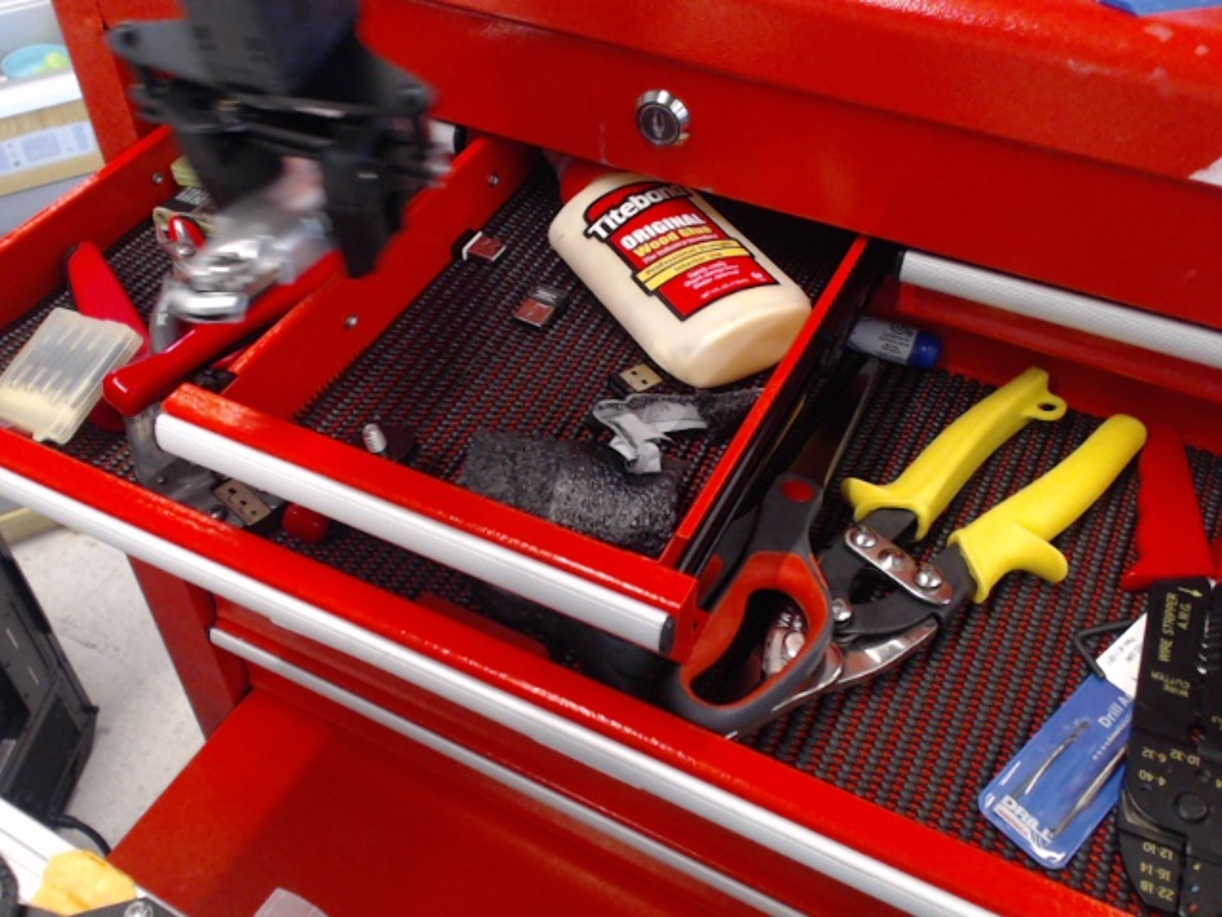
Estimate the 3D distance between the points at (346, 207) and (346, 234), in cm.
1.3
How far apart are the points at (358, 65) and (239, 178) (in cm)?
6.3
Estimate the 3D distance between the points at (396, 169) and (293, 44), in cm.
4.2
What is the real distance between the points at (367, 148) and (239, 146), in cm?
5.5
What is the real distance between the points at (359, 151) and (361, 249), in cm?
3.7
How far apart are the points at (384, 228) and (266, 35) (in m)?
0.077
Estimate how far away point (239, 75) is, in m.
0.312
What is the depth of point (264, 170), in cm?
36.7
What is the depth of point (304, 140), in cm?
33.2
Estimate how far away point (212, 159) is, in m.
0.342
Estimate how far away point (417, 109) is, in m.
0.307
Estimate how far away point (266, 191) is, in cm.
37.1
